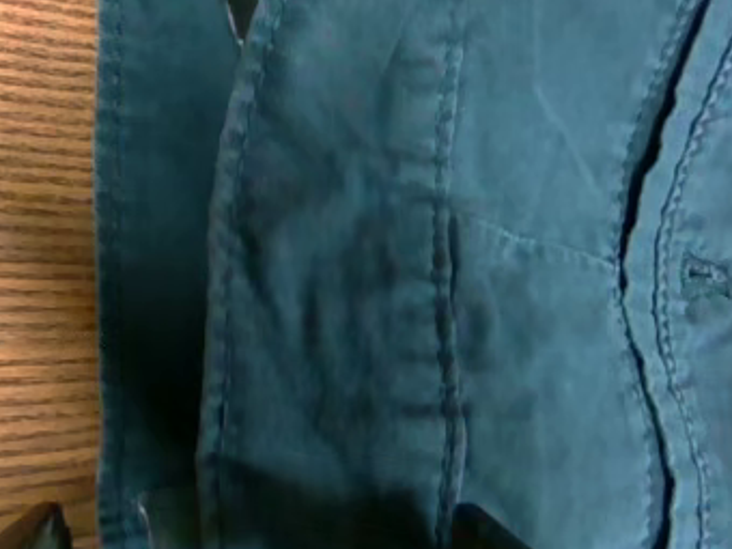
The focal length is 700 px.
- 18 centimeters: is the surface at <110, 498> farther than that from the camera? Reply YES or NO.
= NO
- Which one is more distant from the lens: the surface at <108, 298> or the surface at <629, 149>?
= surface at <629, 149>
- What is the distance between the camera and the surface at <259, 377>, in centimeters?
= 10.6
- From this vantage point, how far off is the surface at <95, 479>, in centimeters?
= 10.8
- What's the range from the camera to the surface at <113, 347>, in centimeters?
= 10.1
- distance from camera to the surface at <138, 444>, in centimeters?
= 10.2
